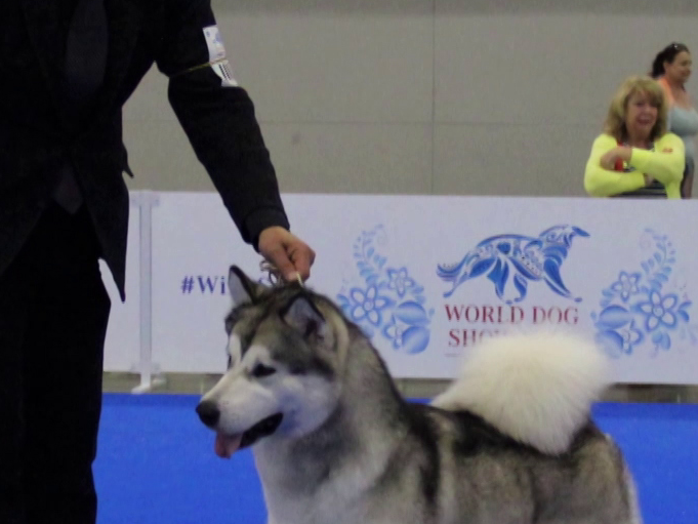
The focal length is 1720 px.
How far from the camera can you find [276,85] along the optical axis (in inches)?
484

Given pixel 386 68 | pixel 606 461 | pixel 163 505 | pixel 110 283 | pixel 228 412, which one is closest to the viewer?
pixel 228 412

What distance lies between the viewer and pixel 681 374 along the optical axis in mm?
8310

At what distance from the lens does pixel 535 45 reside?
12112 mm

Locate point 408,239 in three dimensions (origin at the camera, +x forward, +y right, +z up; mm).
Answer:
(8377, 289, 108)

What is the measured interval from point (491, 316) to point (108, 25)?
5.26m

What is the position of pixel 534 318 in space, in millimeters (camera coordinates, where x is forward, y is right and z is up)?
(8290, 896, -273)

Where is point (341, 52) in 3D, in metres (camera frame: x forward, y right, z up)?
(12.21, -0.05, 1.47)

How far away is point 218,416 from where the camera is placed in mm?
2893

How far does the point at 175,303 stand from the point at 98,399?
16.9 feet

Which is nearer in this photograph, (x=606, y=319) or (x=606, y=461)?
(x=606, y=461)

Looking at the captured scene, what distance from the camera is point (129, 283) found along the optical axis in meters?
8.52

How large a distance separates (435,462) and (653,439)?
14.2 feet

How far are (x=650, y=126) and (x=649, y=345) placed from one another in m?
1.15

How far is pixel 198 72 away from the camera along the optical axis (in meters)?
3.46

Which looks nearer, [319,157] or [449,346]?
[449,346]

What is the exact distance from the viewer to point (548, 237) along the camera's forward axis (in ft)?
27.2

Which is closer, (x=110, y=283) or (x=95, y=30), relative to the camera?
(x=95, y=30)

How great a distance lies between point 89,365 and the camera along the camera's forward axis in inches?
135

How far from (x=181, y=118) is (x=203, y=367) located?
5077 mm

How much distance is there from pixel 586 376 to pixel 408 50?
8877 millimetres

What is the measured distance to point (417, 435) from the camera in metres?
3.21

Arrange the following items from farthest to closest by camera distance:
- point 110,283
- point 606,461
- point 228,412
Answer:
point 110,283 → point 606,461 → point 228,412
